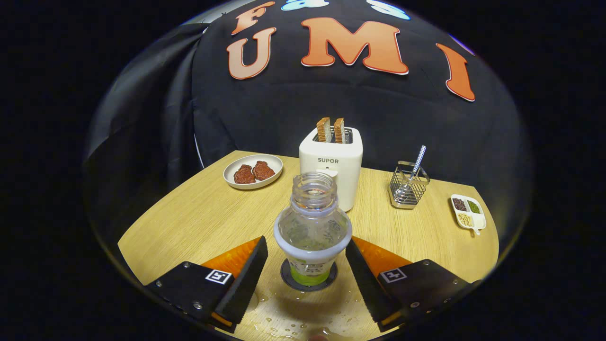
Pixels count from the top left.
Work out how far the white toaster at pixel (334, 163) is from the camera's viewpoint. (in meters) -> 0.274
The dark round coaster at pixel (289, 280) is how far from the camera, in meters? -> 0.186
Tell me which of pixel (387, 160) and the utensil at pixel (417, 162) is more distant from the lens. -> pixel (387, 160)
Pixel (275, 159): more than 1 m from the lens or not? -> no
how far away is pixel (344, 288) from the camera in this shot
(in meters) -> 0.175
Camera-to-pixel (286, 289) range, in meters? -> 0.181
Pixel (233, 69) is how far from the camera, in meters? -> 0.485
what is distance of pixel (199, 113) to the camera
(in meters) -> 0.719
